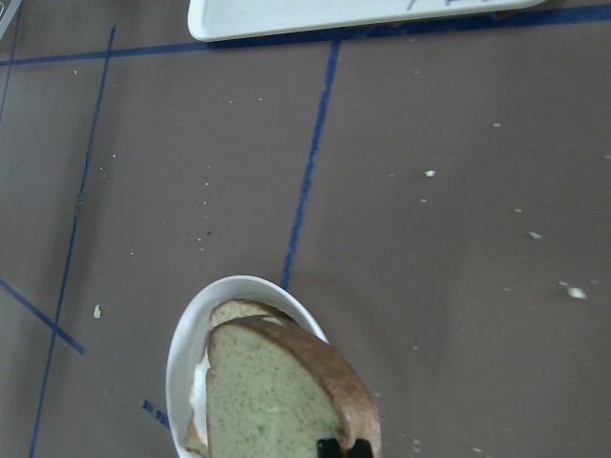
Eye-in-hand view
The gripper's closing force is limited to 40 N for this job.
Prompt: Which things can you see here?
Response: Bread slices, white bowl, white tray, blue lines, crumbs

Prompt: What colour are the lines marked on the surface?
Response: The lines are blue.

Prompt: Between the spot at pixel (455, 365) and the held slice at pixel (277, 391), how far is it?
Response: Straight-line distance, the held slice at pixel (277, 391) to the spot at pixel (455, 365): 14.8 centimeters.

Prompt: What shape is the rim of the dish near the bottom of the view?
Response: Rounded, like an oval

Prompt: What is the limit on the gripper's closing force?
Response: 40 N

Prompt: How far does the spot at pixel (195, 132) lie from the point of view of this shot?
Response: In this image, the depth of the spot at pixel (195, 132) is roughly 47.2 centimeters.

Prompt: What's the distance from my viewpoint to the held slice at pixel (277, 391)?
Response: The camera sees the held slice at pixel (277, 391) at a depth of 18.5 centimeters.

